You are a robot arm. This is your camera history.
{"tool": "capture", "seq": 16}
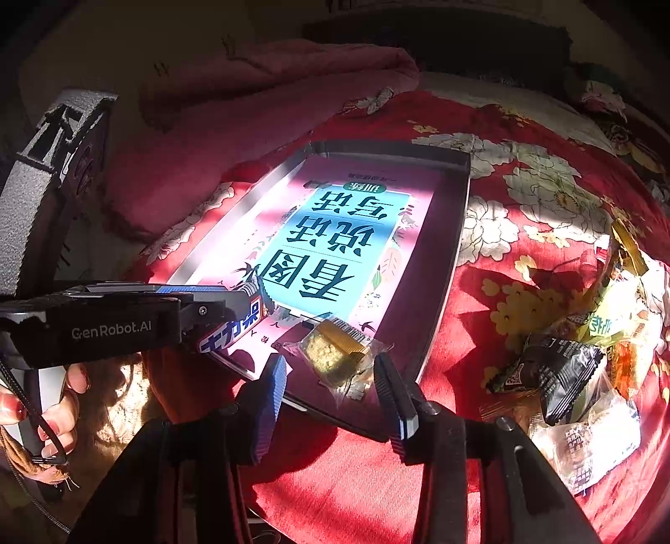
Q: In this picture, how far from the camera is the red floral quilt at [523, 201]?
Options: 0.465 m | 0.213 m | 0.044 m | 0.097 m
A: 0.213 m
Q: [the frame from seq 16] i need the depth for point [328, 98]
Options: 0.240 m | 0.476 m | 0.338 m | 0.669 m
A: 0.476 m
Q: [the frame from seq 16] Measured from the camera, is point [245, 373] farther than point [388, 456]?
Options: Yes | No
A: Yes
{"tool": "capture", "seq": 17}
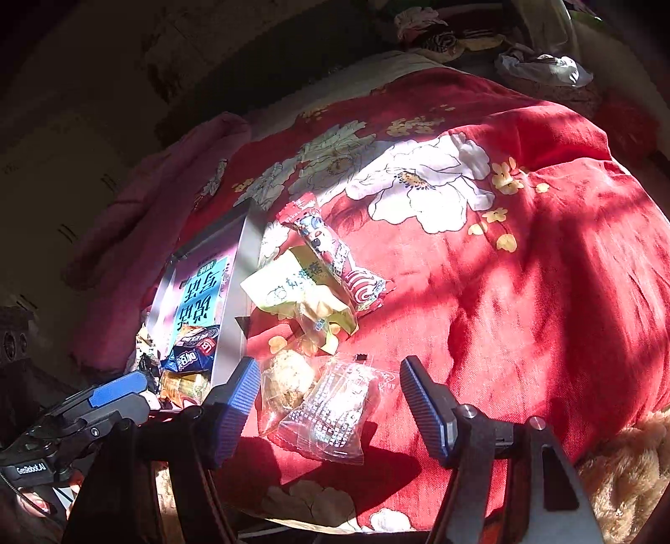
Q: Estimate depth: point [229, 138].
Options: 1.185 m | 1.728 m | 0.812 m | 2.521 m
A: 0.812 m
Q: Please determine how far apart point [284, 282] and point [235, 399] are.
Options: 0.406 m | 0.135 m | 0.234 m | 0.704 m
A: 0.135 m
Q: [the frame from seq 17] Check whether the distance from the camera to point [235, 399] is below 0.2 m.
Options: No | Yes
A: Yes
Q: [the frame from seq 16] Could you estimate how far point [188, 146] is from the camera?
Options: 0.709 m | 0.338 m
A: 0.338 m
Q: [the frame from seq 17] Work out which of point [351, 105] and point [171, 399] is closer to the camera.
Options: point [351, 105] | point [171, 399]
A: point [171, 399]
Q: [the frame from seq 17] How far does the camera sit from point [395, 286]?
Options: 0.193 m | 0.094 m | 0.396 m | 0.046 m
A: 0.193 m
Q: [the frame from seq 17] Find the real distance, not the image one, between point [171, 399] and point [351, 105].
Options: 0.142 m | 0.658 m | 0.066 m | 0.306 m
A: 0.658 m
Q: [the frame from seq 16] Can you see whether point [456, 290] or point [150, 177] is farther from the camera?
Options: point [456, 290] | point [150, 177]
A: point [150, 177]
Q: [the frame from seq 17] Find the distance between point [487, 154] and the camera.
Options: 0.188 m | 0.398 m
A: 0.188 m
